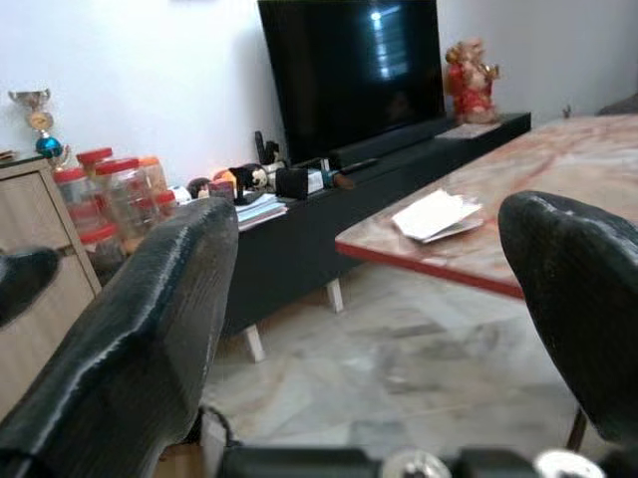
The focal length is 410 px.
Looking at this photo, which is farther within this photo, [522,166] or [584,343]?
[522,166]

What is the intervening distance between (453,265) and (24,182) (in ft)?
2.511

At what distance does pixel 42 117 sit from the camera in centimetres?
117.3

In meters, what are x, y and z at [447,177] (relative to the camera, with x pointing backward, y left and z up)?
(-0.743, -0.237, 0.102)

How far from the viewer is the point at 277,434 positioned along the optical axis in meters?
1.157

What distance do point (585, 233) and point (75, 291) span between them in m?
0.942

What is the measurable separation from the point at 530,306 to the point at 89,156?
4.170ft

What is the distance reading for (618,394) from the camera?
0.066 metres

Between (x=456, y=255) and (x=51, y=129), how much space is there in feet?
4.123

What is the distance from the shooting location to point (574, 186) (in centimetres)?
57.4

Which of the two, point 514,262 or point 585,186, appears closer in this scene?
point 514,262

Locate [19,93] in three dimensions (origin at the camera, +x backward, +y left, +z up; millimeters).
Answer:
(-1135, 835, 392)

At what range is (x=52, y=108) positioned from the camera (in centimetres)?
119.9

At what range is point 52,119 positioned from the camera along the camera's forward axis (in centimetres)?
119.6

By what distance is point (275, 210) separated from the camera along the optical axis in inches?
47.61

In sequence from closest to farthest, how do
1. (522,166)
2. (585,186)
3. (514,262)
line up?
(514,262) → (585,186) → (522,166)

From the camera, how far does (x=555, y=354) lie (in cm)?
8.2

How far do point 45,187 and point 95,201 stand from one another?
0.283 metres

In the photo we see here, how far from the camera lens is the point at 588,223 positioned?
72 mm

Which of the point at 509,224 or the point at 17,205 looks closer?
the point at 509,224

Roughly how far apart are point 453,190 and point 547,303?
61.8 cm

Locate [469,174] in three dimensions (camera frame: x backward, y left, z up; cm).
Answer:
(-73.7, -27.6, 10.7)

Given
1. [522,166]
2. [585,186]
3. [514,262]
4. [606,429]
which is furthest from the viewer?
[522,166]
